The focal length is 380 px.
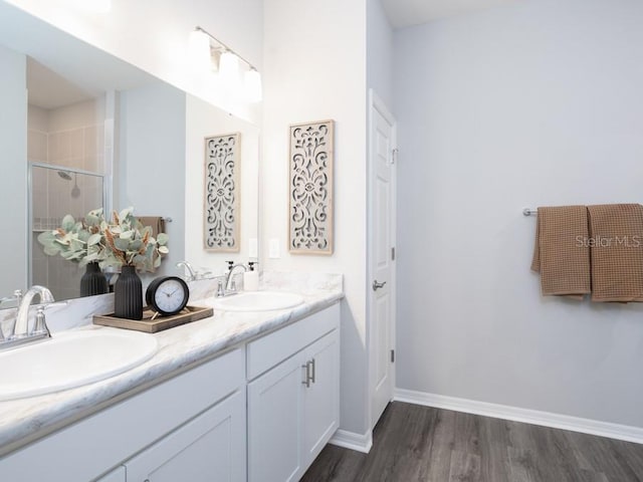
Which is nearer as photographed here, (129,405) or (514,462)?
(129,405)

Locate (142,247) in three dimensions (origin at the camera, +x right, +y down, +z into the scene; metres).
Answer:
(-0.64, 0.02, 1.35)

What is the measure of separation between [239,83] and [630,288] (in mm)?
2443

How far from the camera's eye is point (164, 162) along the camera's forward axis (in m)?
1.63

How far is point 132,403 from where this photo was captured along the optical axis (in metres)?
0.87

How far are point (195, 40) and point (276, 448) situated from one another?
1.80 metres

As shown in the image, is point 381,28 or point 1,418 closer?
point 1,418

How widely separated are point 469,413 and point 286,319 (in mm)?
1702

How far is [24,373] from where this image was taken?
38.1 inches

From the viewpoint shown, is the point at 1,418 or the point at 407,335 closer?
the point at 1,418

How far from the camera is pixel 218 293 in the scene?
6.21ft

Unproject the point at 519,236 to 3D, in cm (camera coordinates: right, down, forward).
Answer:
(127, -3, 240)

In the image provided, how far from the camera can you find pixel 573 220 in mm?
2188

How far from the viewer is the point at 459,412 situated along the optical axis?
2.50 m

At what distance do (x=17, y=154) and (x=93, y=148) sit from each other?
0.25 metres

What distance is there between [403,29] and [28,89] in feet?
7.77

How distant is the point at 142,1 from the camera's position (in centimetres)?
152

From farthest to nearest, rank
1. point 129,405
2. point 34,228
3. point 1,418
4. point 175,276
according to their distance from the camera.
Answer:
point 175,276, point 34,228, point 129,405, point 1,418

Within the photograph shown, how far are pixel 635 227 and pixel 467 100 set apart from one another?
1230 mm

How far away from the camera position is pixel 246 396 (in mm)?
1299

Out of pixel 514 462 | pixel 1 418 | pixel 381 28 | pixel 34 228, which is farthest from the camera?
pixel 381 28

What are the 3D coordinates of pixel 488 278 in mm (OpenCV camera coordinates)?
(1099, 248, 2473)

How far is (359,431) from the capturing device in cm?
207
